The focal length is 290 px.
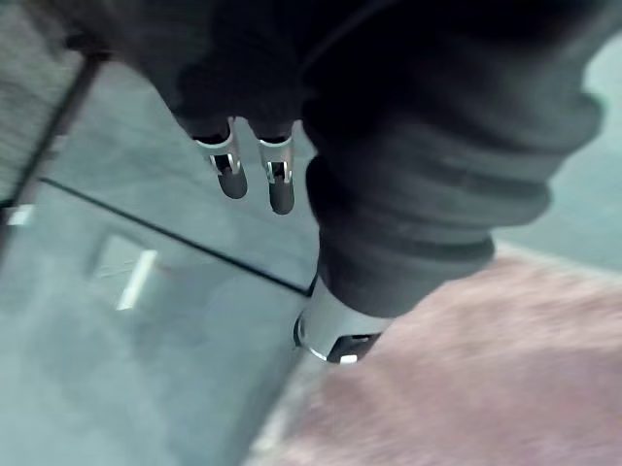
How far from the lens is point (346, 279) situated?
0.074m

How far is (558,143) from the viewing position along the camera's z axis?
44mm

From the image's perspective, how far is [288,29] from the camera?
0.149 feet

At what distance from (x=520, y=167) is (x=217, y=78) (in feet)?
0.196

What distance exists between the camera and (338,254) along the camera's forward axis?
2.63 inches

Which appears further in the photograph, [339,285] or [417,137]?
[339,285]

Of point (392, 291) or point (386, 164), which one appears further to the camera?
point (392, 291)

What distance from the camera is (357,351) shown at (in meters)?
0.105

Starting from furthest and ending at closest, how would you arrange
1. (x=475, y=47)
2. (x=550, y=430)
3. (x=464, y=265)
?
(x=550, y=430) → (x=464, y=265) → (x=475, y=47)

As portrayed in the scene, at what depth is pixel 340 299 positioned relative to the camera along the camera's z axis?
0.083 m

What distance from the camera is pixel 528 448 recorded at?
142mm

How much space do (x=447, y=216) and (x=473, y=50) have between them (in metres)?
0.025

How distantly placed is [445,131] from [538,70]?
0.49 inches

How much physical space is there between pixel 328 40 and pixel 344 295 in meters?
0.058

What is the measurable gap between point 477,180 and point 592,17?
0.073 feet

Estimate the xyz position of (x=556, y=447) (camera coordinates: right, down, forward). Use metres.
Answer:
(0.116, 0.099, 0.140)

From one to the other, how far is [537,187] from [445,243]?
0.018 m

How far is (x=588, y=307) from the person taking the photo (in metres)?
0.164

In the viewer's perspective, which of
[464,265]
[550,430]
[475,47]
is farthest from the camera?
[550,430]

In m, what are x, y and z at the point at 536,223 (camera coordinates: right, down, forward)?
(0.158, -0.015, 0.211)

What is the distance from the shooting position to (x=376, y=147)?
47 mm

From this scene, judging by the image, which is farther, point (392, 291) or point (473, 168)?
point (392, 291)

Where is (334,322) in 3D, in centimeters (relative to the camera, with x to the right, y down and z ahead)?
(0.5, 2.4, 8.8)
